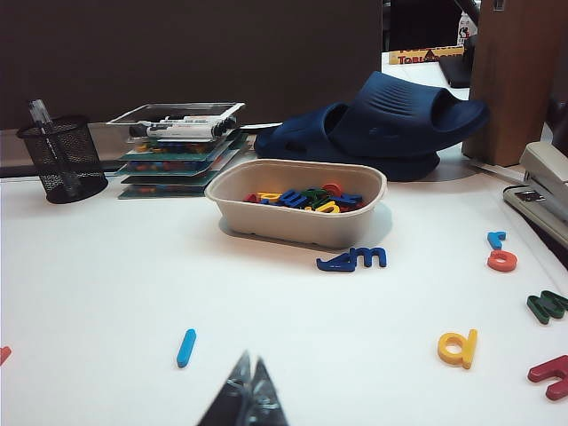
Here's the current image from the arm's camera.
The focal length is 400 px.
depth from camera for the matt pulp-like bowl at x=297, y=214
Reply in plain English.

About 38 cm from the camera.

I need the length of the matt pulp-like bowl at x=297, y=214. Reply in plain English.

close to 17 cm

